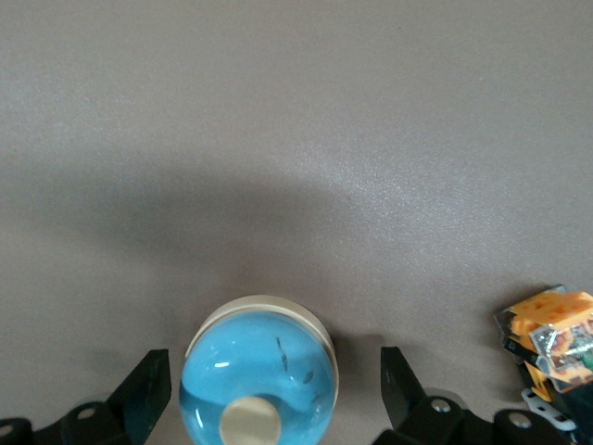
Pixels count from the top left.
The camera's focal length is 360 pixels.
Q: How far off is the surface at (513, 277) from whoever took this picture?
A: approximately 0.150m
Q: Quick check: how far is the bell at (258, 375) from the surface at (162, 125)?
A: approximately 0.106m
